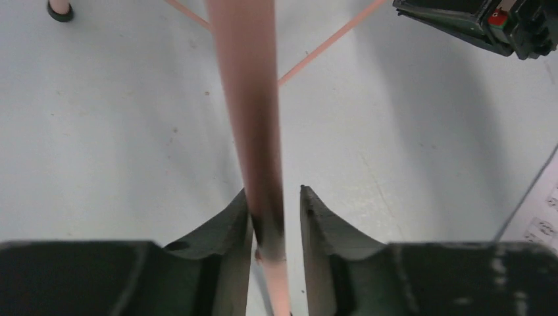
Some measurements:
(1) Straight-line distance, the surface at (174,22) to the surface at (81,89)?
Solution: Roughly 11.3 cm.
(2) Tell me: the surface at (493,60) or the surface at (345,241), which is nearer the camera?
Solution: The surface at (345,241).
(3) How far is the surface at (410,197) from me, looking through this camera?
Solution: Roughly 26.9 cm.
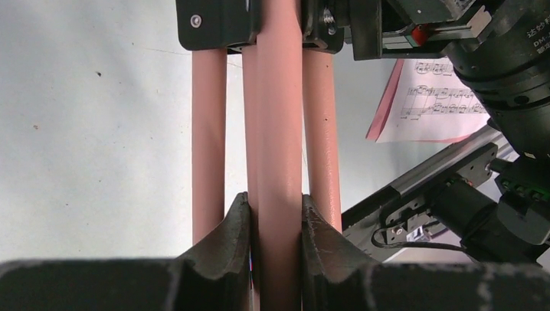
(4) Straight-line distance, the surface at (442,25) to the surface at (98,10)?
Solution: Roughly 17.5 cm.
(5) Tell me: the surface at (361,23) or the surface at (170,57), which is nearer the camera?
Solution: The surface at (361,23).
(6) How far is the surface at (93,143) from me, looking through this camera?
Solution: Roughly 21.9 cm.
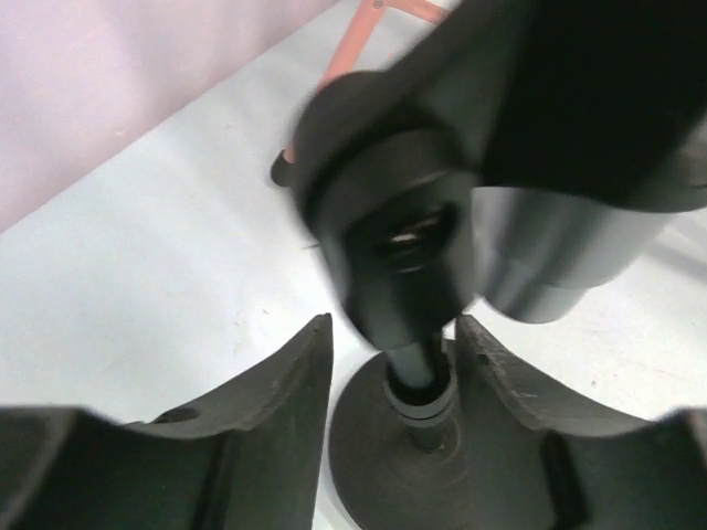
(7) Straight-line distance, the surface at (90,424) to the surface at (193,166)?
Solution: Roughly 39.3 cm.
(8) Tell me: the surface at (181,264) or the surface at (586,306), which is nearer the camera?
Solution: The surface at (586,306).
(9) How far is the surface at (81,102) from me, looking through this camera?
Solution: Roughly 39.9 cm.
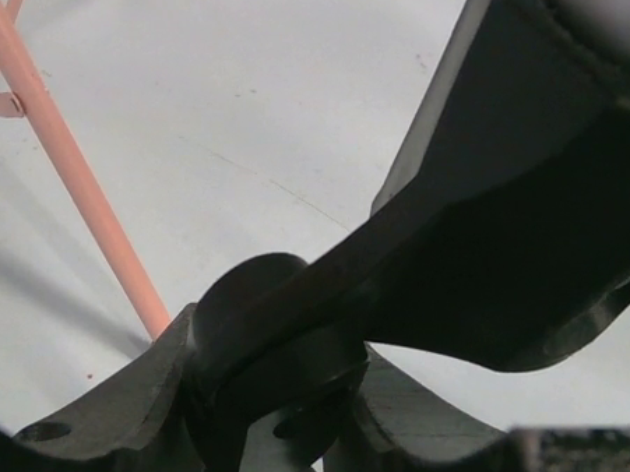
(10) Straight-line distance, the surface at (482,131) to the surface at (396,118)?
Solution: Roughly 38.5 cm.
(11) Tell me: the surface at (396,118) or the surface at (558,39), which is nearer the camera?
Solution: The surface at (558,39).
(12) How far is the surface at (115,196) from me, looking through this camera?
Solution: Roughly 37.4 cm.
